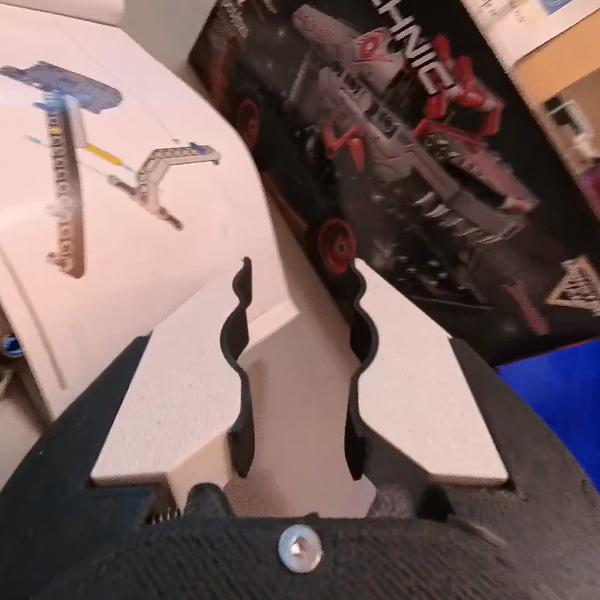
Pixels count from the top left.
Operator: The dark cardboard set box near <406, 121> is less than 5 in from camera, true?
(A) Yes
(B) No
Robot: (B)
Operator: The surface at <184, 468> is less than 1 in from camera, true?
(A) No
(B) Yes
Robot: (A)
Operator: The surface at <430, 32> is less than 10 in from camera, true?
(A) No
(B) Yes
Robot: (B)
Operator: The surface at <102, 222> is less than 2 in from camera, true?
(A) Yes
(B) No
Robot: (B)
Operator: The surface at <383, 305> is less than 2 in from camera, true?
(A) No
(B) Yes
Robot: (A)
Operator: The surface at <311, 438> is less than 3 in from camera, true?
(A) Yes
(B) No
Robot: (B)
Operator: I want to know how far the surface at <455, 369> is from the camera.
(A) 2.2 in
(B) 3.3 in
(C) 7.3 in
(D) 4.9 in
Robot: (B)
